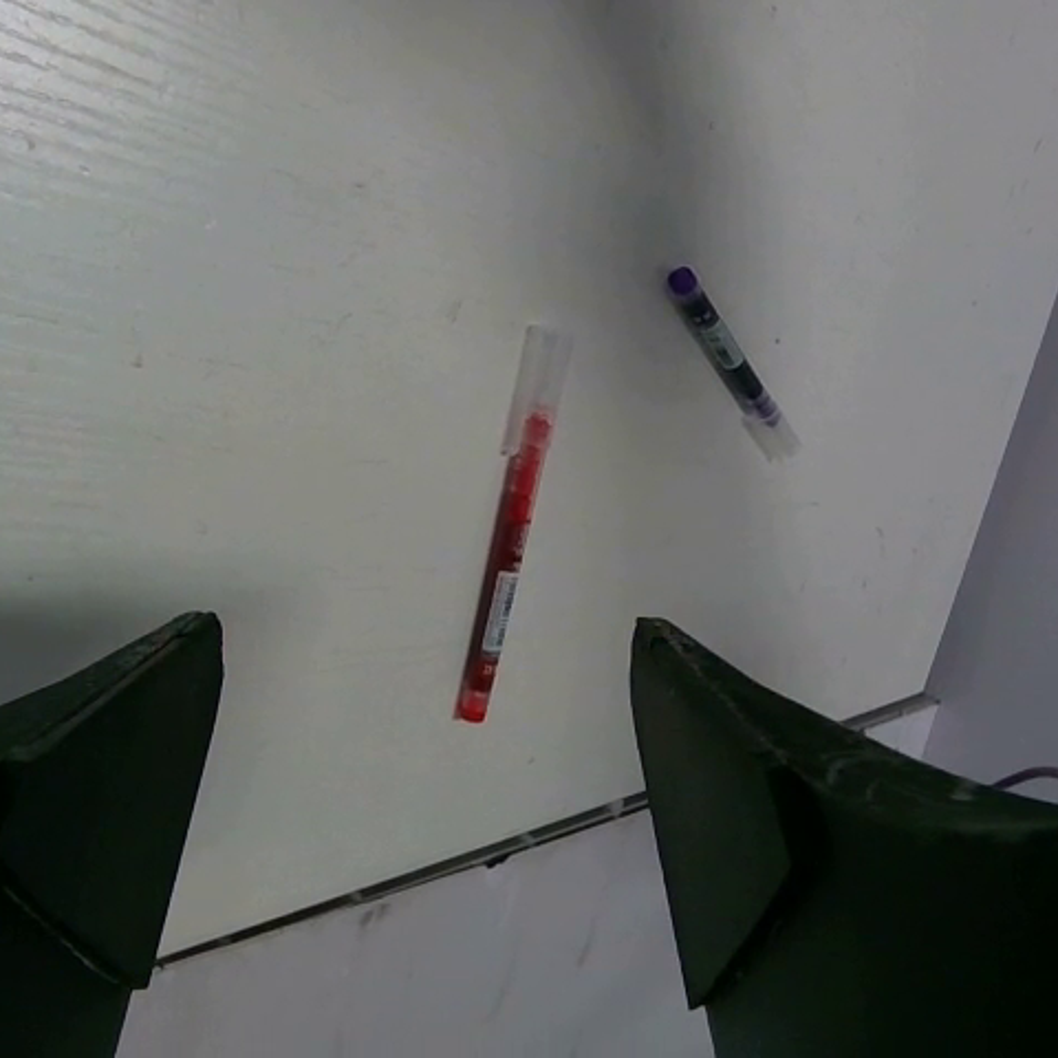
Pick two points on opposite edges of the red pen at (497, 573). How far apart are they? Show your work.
Real size ~ 14.0 cm
Opposite edges: (465, 722), (551, 332)
Size in the image = sqrt((551 - 465)**2 + (722 - 332)**2) = 399 px
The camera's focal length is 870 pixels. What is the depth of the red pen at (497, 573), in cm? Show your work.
Distance = focal length * real size / size in the image = 870 * 14.0 / 399 = 30.5 cm
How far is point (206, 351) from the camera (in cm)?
21.0
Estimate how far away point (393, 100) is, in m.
0.224
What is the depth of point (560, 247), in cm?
28.2
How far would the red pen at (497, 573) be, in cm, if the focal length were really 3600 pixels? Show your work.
Distance = focal length * real size / size in the image = 3600 * 14.0 / 399 = 126.3 cm
